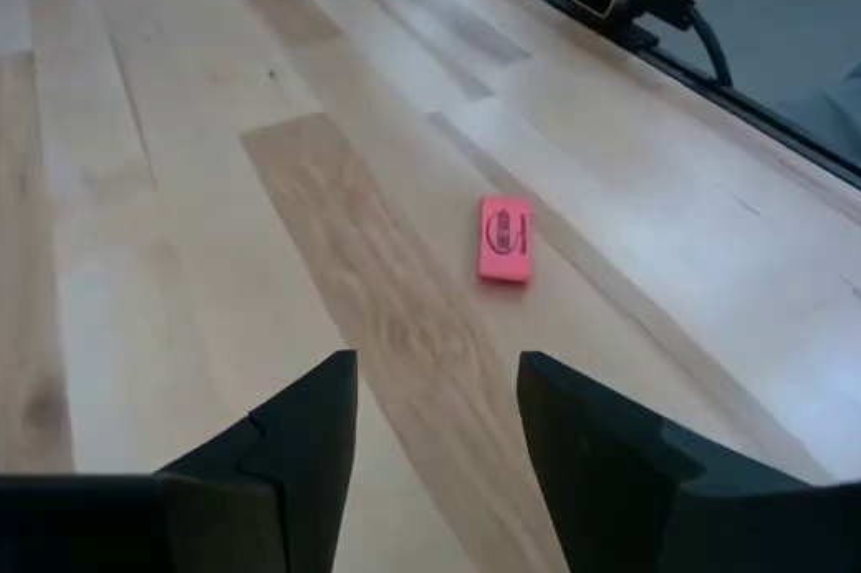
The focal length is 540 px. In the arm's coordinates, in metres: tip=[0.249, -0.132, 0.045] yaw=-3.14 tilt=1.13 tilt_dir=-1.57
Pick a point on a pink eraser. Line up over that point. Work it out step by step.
Pink eraser: at (505, 254)
Where the gripper would land: (430, 491)
Gap right in the image ≈ 0.030 m
Gap up in the image ≈ 0.083 m
Image right, in the arm's axes = (cos(yaw), sin(yaw)) = (cos(-3.14), sin(-3.14)) = (-1.000, -0.002)
Image up, in the arm's axes = (-sin(yaw), cos(yaw)) = (0.002, -1.000)
Move = gap right × image right + gap up × image up = 0.030 × (-1.000, -0.002) + 0.083 × (0.002, -1.000) = (-0.030, -0.083) m
Target = tip + move = (0.249, -0.132) + (-0.030, -0.083) = (0.219, -0.215) m
Distance to move = √((-0.030)² + (-0.083)²) = 0.088 m
Lined up before moving (within 0.02 m)? 0.088 ≥ 0.02, so no
